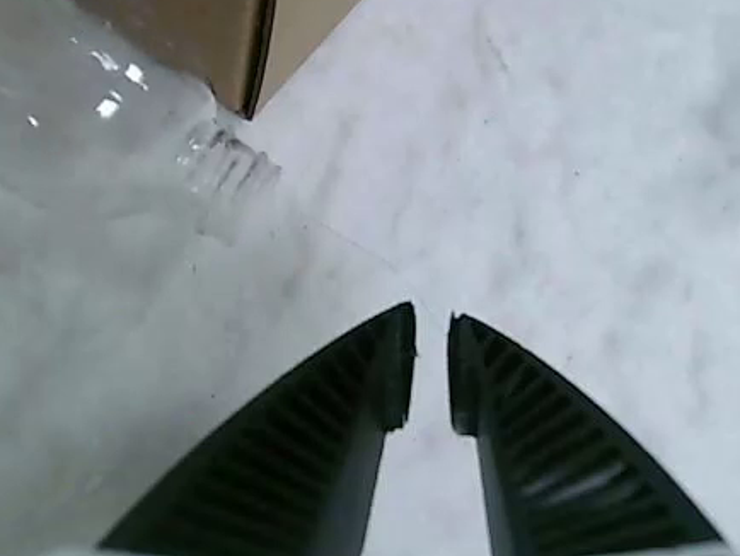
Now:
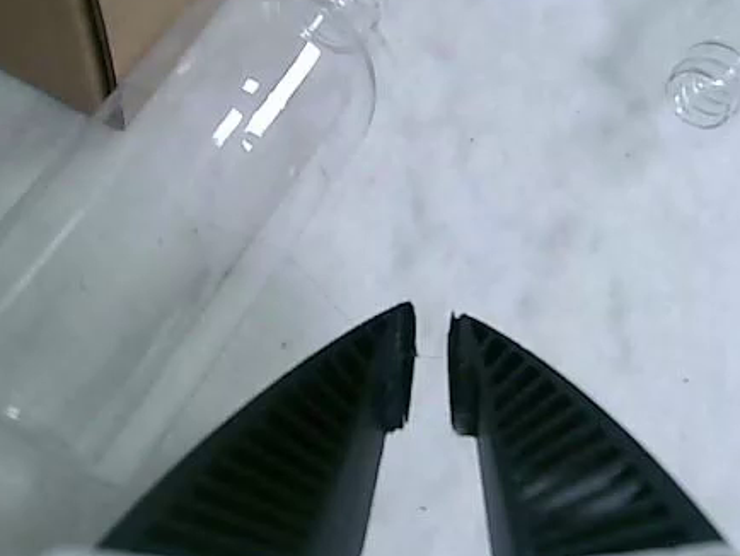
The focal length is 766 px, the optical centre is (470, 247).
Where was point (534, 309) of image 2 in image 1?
[620, 350]
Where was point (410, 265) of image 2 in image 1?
[505, 287]
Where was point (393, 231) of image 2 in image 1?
[492, 253]
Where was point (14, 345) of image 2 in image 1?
[128, 318]
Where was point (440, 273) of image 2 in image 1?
[533, 302]
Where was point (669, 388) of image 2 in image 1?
out of view
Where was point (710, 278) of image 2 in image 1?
out of view
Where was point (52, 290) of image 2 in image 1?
[168, 269]
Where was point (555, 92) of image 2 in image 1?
[660, 137]
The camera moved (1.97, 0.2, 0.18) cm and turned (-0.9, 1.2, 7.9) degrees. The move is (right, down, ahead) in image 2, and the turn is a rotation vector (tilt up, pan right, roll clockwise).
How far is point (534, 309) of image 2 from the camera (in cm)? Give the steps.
Match in image 1: (620, 350)
Lens distortion: small
Without the rotation = (620, 350) rotated by (0.9, -1.2, -7.9) degrees = (615, 317)
Disparity in x = 615 - 534 = 81 px
Pixels from centre = 615 - 470 = 145 px
Depth = (focal length · move right - pixels from centre · move ahead) / disparity = (766 · 1.97 - 145 · 0.18) / 81 = (1509.02 - 26.1) / 81 = 1482.92 / 81 = 18.3 cm
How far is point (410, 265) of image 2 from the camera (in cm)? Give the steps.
Match in image 1: (505, 287)
Lens distortion: small
Without the rotation = (505, 287) rotated by (0.9, -1.2, -7.9) degrees = (493, 271)
Disparity in x = 493 - 410 = 83 px
Pixels from centre = 493 - 470 = 23 px
Depth = (focal length · move right - pixels from centre · move ahead) / disparity = (766 · 1.97 - 23 · 0.18) / 83 = (1509.02 - 4.14) / 83 = 1504.88 / 83 = 18.1 cm
